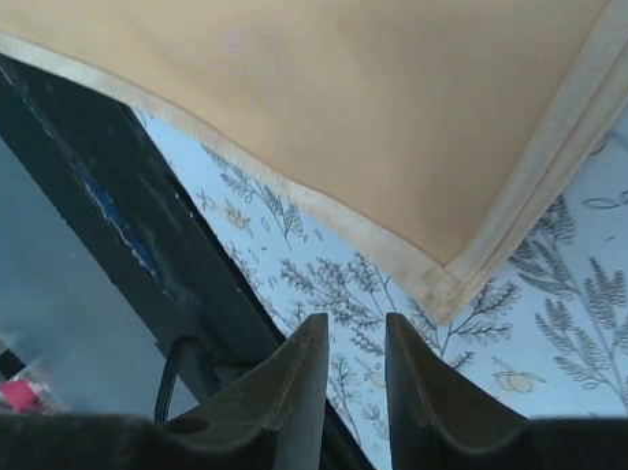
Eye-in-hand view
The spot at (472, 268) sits 172 millimetres from the camera.
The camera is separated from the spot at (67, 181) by 306 millimetres.
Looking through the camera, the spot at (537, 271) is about 158 millimetres away.
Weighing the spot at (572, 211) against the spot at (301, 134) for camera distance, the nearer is the spot at (572, 211).
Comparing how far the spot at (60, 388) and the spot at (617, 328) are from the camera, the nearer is the spot at (617, 328).
